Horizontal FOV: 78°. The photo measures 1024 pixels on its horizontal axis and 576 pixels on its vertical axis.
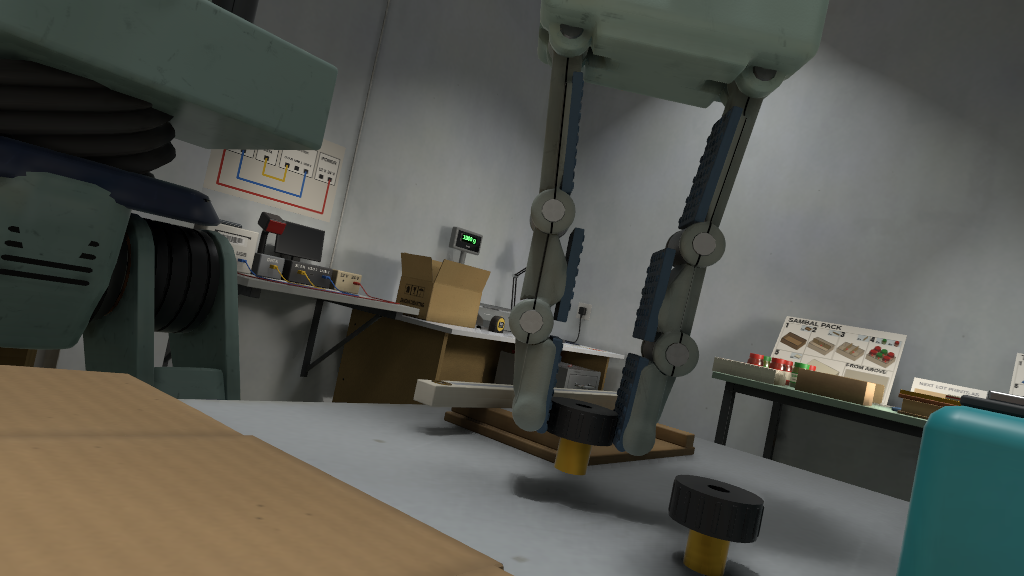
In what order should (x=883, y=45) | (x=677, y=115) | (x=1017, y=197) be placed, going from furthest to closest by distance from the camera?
1. (x=677, y=115)
2. (x=883, y=45)
3. (x=1017, y=197)

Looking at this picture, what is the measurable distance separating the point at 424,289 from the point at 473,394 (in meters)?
2.049

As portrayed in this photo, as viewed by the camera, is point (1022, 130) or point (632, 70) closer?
point (632, 70)

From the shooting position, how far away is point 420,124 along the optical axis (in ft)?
9.072

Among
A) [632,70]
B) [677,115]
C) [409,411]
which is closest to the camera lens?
[632,70]

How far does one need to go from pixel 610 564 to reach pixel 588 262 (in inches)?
123.20

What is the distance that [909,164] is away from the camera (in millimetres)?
2434

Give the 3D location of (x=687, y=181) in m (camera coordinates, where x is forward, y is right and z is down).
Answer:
(3.003, 0.825, -0.501)

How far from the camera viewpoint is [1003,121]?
7.445 ft

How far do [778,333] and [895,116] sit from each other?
95.5cm

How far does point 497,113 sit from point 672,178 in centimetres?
90.2

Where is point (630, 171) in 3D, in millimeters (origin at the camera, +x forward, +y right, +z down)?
(3208, 595, -585)

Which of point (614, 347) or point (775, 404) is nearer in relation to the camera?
point (775, 404)

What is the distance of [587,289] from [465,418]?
2.961m

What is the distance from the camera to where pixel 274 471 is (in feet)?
0.570

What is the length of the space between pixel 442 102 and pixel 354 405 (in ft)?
8.785

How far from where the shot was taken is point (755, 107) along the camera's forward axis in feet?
0.770

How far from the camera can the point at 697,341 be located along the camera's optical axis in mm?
2849

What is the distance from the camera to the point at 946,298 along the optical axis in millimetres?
2293

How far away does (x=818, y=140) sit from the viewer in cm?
265.8

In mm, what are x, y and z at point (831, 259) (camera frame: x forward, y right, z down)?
(2554, 1278, -114)

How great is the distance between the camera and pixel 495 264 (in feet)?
10.681

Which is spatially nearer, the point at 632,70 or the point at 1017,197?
the point at 632,70
